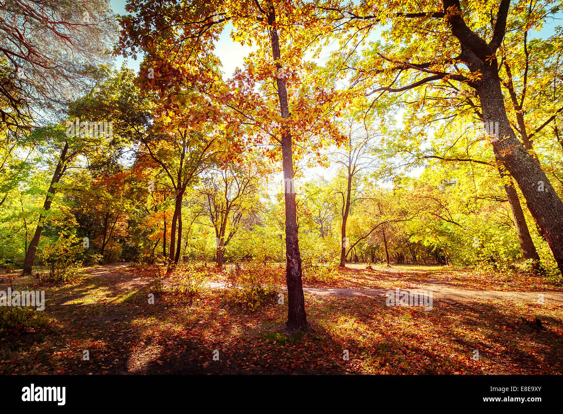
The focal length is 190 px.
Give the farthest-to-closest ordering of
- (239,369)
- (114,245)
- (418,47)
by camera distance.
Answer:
(114,245)
(418,47)
(239,369)

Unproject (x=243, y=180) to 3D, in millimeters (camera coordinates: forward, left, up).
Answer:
(18891, 3736, 2617)

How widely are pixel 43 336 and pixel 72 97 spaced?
1102 centimetres

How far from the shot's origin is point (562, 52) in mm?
7445

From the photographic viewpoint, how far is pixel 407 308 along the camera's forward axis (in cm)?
725

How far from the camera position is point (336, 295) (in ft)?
30.4

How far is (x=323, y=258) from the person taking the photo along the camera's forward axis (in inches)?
527

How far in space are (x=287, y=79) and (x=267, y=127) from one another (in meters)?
2.16

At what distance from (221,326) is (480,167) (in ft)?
57.0

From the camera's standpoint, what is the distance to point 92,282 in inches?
487

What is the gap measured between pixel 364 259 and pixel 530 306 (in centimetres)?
4687

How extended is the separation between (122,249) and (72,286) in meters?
18.7

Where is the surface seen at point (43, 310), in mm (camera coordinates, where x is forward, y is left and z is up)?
(7055, 8678, -3752)

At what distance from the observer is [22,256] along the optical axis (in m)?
21.8

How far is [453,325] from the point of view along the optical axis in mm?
5738

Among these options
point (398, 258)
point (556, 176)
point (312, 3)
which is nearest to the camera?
point (312, 3)

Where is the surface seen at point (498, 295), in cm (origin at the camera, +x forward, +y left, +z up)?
(795, -889, -364)

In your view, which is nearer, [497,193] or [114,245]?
[497,193]

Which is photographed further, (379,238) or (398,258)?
(398,258)

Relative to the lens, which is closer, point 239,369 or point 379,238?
point 239,369

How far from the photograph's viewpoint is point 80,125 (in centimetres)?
1223

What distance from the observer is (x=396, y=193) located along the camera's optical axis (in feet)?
52.5

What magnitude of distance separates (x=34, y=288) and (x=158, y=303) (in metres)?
7.62
